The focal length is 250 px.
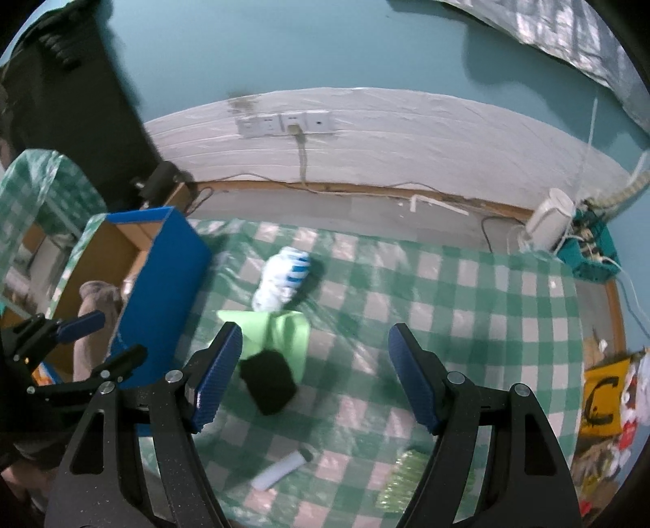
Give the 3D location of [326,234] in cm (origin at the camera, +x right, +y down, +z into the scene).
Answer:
(1.7, -4.1, 35.1)

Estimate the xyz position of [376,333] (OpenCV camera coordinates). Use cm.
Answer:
(7.6, 8.5, 29.0)

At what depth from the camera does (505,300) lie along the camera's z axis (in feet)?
0.892

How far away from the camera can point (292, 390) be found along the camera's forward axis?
244mm

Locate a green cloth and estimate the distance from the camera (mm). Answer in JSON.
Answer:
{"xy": [284, 333], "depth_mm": 285}

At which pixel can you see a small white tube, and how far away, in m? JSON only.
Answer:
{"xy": [280, 469], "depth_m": 0.200}

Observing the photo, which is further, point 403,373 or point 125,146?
point 125,146

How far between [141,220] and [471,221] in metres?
0.965

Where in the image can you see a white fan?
(549, 221)

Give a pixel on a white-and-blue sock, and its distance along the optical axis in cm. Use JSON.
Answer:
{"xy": [284, 278], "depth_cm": 28.8}

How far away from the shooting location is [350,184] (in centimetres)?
90.5

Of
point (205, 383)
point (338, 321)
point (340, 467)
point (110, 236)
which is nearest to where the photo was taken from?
point (205, 383)

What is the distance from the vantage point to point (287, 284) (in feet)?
0.950

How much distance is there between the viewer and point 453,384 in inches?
2.64

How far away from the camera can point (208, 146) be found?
2.883 ft

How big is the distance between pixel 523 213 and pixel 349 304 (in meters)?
0.915

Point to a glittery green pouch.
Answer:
(406, 479)

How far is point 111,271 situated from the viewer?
0.371 metres

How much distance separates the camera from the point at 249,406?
0.832 feet

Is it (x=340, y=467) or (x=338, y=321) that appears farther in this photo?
(x=338, y=321)

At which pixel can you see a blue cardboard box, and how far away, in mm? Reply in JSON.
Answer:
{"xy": [163, 284], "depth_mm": 274}

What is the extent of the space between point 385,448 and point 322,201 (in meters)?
0.831

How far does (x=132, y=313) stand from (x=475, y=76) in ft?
2.843
